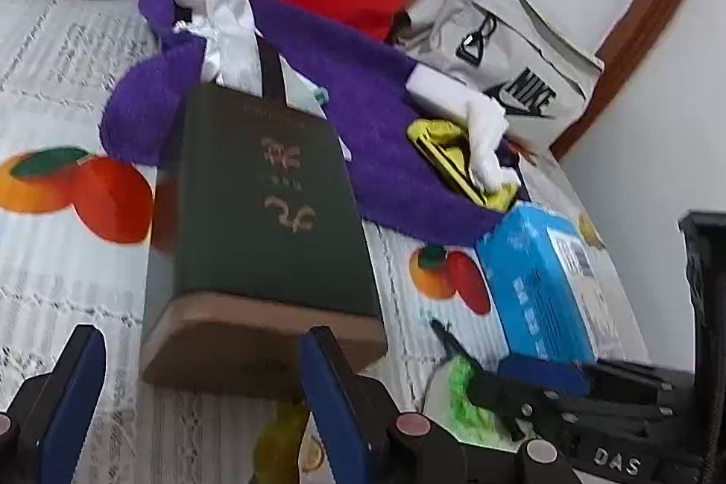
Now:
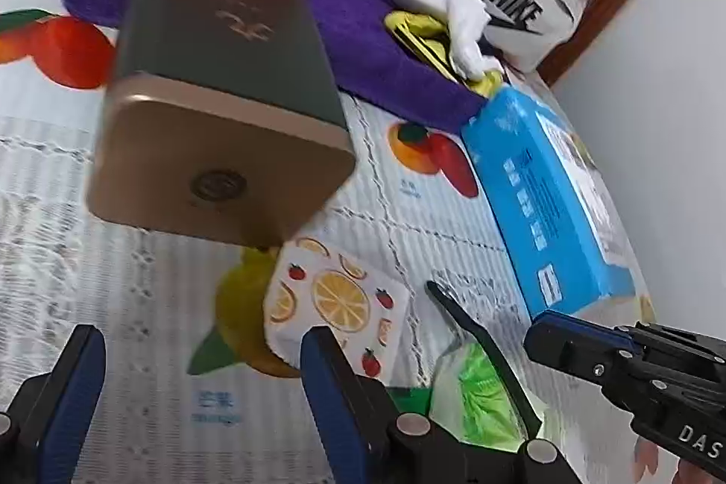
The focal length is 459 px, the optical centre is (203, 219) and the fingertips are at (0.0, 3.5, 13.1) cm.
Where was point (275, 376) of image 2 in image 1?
out of view
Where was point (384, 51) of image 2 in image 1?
[408, 184]
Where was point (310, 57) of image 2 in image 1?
[349, 236]
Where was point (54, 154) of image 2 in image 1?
[104, 319]
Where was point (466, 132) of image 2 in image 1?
[481, 247]
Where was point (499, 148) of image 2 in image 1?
[511, 266]
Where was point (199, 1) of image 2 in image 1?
[246, 178]
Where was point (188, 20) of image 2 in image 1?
[236, 199]
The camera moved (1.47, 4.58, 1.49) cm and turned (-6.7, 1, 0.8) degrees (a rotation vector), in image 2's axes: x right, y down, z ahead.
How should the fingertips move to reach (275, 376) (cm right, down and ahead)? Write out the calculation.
In image 1: out of view, so can't triangulate
Estimated depth ≈ 15.4 cm
Right of the camera ≈ 2.5 cm
Down from the camera ≈ 5.5 cm
From the fingertips = (right, down, depth) - fingertips = (2.5, 5.5, 15.4) - (0.0, 3.5, 13.1) = (2.5, 2.0, 2.3) cm
Between the fingers? no
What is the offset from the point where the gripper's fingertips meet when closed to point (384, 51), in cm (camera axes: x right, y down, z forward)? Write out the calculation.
In image 1: (408, 184)
Lens distortion: too large to triangulate
Estimated depth ≈ 24.2 cm
Right of the camera ≈ 10.7 cm
Down from the camera ≈ -9.9 cm
From the fingertips = (right, down, depth) - fingertips = (10.7, -9.9, 24.2) - (0.0, 3.5, 13.1) = (10.7, -13.4, 11.1) cm
Between the fingers? no
